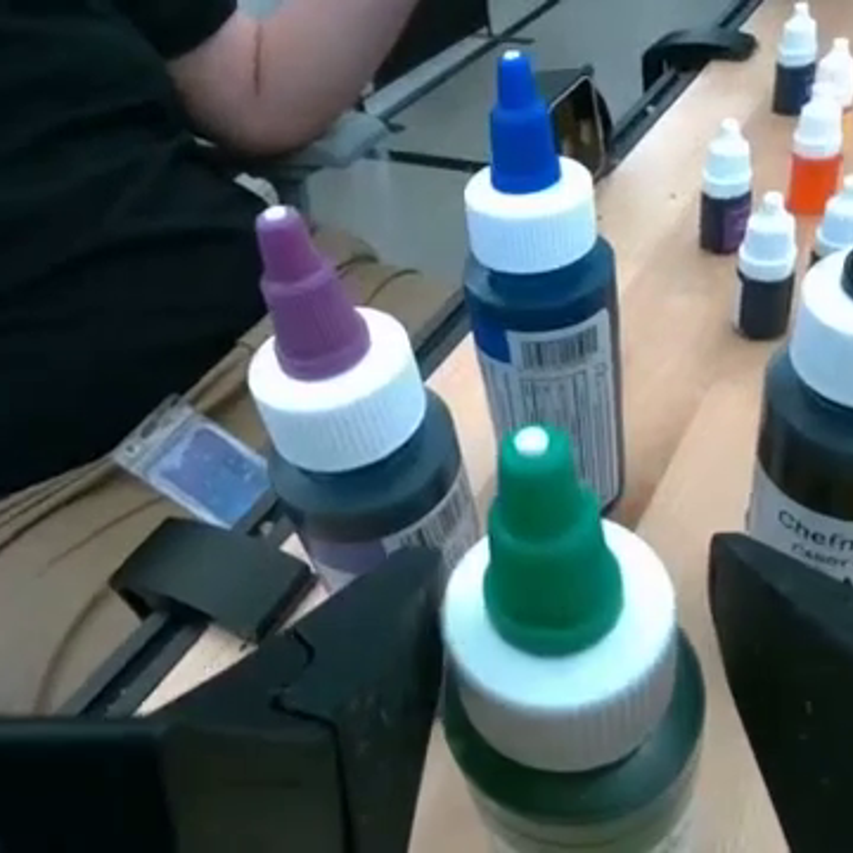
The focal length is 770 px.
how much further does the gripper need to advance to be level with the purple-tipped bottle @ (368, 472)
2.2 centimeters
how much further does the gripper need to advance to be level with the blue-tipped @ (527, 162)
6.7 centimeters
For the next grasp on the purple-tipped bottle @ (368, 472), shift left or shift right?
left
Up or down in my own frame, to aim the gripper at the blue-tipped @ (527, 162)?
up
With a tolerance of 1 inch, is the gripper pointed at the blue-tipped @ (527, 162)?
no
